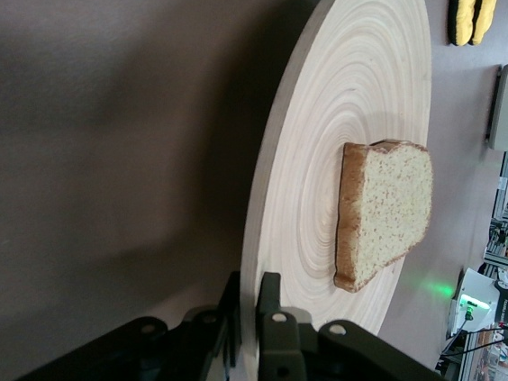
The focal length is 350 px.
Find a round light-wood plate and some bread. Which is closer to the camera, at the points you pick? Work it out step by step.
Round light-wood plate: pixel (355, 85), depth ≈ 23.9 cm
Bread: pixel (385, 201), depth ≈ 28.5 cm
Comparison: 23.9 < 28.5
Answer: round light-wood plate
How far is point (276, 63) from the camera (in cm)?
21.2
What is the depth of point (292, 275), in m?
0.217
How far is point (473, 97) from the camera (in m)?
0.743
